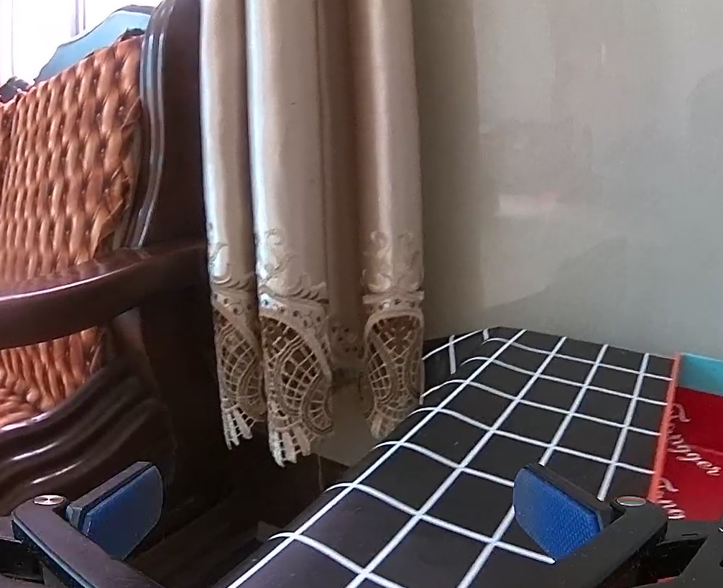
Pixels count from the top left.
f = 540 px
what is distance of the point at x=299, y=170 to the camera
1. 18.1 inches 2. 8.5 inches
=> 1
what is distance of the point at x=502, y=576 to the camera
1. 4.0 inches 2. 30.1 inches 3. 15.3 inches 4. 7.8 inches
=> 4
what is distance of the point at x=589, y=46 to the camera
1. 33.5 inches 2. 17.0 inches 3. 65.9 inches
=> 2
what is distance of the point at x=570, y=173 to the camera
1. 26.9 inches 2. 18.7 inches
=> 2
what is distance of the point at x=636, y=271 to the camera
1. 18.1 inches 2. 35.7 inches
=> 1
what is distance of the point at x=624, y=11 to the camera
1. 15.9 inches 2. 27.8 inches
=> 1
